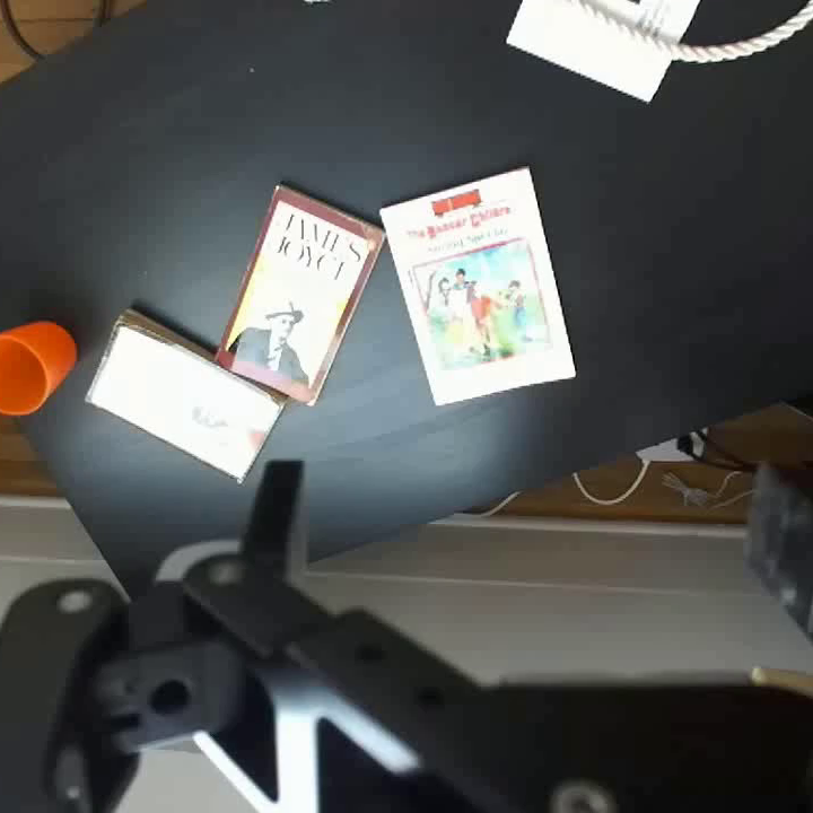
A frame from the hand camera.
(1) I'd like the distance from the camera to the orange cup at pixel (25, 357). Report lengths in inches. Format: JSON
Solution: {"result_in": 32.2}
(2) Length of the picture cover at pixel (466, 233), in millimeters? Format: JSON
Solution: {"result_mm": 190}
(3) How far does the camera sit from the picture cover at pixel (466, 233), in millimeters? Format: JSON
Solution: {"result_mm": 734}
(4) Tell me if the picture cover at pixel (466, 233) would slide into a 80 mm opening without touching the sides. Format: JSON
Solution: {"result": false}
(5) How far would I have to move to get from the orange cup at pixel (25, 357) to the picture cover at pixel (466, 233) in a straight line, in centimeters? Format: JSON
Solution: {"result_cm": 44.6}
